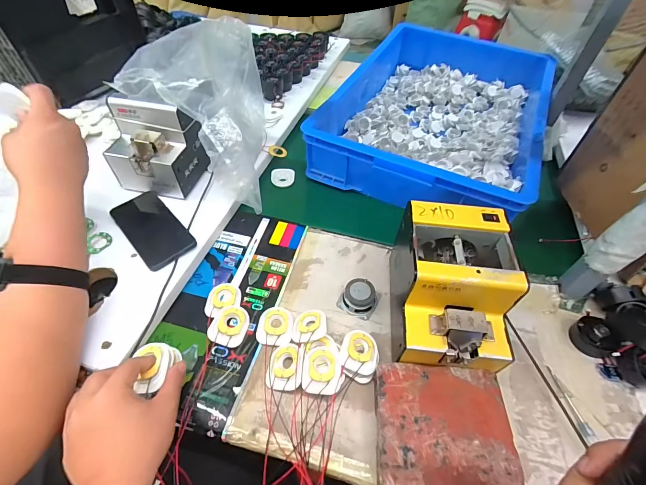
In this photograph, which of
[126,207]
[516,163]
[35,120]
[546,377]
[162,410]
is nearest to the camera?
[162,410]

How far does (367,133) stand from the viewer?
0.716 meters

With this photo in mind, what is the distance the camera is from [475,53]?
90.2cm

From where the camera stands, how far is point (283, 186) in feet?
2.241

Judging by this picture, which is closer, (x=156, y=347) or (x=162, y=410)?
(x=162, y=410)

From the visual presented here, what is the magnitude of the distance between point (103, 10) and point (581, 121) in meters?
1.150

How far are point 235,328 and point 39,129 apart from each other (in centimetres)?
34.0

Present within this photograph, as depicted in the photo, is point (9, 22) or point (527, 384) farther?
point (9, 22)

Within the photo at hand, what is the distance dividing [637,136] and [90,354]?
2.627 feet

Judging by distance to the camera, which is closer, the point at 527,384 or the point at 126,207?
the point at 527,384

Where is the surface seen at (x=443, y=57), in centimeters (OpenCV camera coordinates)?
(34.0, -52.5, 92.1)

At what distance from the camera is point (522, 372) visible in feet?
1.427

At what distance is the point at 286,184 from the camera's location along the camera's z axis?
686 mm

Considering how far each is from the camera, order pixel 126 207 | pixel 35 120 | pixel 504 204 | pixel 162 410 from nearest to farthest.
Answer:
pixel 162 410 < pixel 35 120 < pixel 504 204 < pixel 126 207

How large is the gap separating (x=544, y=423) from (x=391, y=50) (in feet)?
2.955

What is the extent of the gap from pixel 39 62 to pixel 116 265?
518mm

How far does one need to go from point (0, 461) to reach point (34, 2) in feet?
2.603

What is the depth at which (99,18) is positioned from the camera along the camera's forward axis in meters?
0.733

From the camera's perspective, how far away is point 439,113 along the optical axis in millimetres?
830

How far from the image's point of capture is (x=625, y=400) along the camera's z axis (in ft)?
1.355

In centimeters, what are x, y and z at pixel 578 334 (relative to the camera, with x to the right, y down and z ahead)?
(35.6, 12.8, 45.3)

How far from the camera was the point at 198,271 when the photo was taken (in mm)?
528

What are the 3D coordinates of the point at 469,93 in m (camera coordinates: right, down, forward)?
(0.393, -0.400, 0.873)
